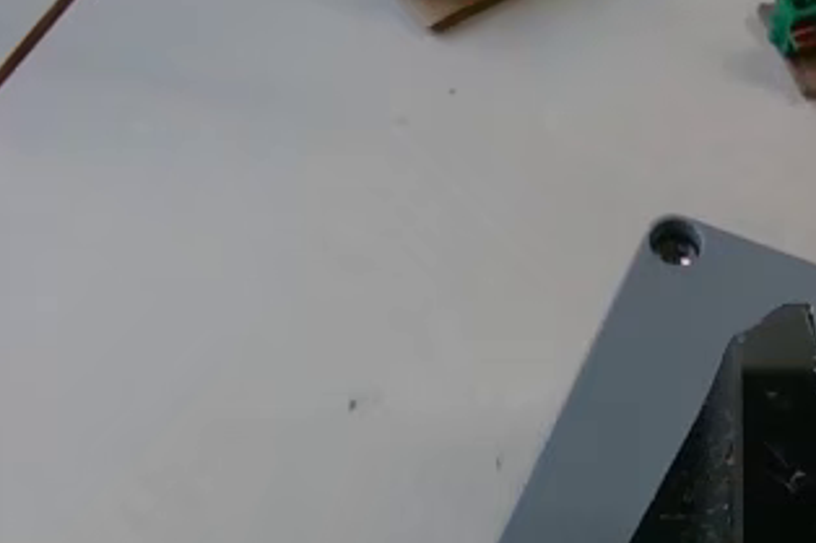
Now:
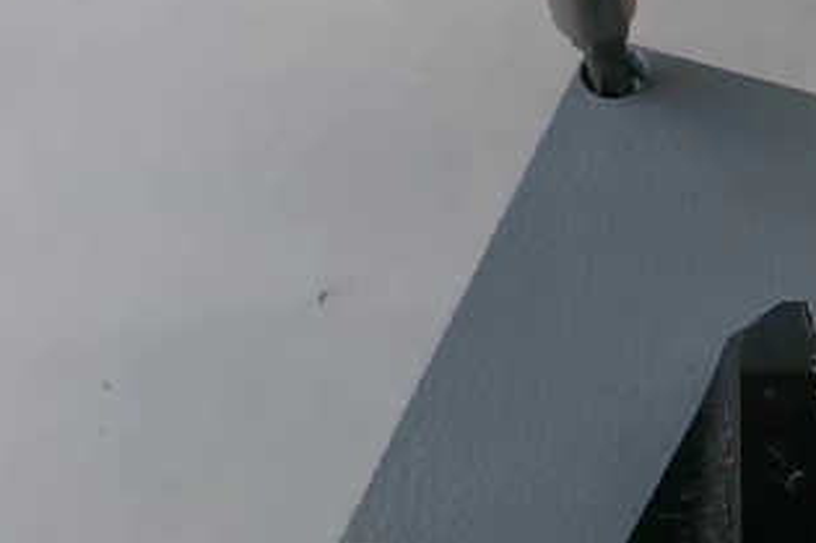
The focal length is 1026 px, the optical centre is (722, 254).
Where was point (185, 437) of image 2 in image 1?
[224, 529]
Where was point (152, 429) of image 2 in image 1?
[192, 521]
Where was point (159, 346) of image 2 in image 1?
[200, 443]
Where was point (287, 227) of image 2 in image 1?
[322, 338]
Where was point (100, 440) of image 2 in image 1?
[141, 529]
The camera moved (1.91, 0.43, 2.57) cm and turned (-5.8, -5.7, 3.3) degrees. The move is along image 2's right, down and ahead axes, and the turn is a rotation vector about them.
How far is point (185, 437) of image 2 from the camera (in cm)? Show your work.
Match in image 1: (224, 529)
Lens distortion: small
Corrected for the turn = (224, 529) rotated by (5.8, 5.7, -3.3) degrees = (366, 435)
Disparity in x = 366 − 185 = 181 px
Pixels from centre = 366 − 722 = -356 px
Depth = (focal length × move right − pixels from centre × move ahead) / disparity = (1026 × 1.91 − (-356) × 2.57) / 181 = (1959.66 − (-914.92)) / 181 = 2874.58 / 181 = 15.9 cm
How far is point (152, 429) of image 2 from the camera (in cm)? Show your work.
Match in image 1: (192, 521)
Lens distortion: too large to triangulate
Estimated depth ≈ 15.8 cm
